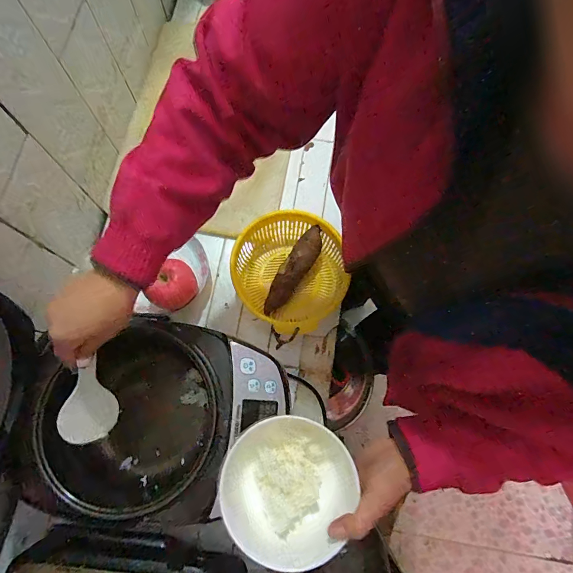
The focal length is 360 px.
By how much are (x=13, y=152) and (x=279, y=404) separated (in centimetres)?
49.2

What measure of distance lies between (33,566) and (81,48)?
792mm

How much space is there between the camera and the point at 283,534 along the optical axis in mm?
369

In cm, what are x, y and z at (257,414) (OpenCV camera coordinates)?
(-3.7, 16.3, 45.5)

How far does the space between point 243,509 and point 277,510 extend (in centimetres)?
4.6

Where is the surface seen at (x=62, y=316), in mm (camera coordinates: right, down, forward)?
(-224, 30, 357)

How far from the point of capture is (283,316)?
0.656 meters

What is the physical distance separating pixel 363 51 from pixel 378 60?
0.021m

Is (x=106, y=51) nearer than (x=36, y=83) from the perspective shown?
No

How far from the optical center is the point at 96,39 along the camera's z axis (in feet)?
2.041

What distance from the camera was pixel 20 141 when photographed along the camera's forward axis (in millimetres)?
496

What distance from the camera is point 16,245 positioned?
0.514 meters

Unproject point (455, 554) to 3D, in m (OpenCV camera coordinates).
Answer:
(0.574, 0.915, 1.226)

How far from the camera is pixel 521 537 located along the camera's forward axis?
1.224 meters

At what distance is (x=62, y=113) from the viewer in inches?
22.29

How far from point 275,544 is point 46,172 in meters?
0.593

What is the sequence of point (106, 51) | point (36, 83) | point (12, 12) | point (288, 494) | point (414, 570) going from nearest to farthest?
point (288, 494) < point (12, 12) < point (36, 83) < point (106, 51) < point (414, 570)

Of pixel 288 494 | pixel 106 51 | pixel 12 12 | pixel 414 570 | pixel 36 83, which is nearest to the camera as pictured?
pixel 288 494

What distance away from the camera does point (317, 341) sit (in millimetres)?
664

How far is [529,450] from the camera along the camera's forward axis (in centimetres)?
39.5

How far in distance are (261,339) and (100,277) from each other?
13.65 inches

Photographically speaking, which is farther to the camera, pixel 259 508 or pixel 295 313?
pixel 295 313

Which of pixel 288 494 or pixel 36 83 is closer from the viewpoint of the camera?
pixel 288 494
